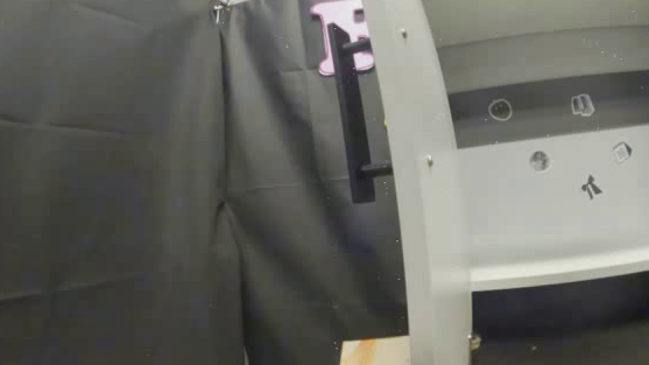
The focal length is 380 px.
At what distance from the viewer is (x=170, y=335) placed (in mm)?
918

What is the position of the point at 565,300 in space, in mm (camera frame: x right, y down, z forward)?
(455, 243, 558)

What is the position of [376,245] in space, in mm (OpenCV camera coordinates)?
(157, 212, 1085)

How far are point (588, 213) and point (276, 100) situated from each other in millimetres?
1005

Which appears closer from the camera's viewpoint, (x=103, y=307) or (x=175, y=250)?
(x=103, y=307)

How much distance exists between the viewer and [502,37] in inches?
25.98

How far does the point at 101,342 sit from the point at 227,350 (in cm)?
43.4

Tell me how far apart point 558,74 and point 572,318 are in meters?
0.531

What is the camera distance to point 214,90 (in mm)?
1266

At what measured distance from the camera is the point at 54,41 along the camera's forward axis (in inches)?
29.73

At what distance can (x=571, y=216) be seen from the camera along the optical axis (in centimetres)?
58.1

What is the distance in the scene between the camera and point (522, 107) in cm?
64.2

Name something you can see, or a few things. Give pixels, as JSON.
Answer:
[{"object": "black handle", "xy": [354, 118]}]

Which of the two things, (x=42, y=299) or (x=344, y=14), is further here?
(x=344, y=14)

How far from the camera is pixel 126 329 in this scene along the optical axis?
814 mm

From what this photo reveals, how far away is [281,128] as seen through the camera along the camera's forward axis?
1212 millimetres

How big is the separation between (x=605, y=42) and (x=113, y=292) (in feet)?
4.330

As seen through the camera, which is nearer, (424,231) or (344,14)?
(424,231)
